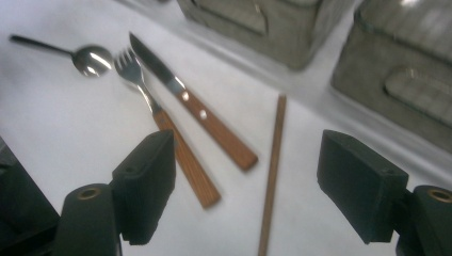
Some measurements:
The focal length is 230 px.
the riveted wooden handle seen at 243,157 width estimate: 0.015 metres
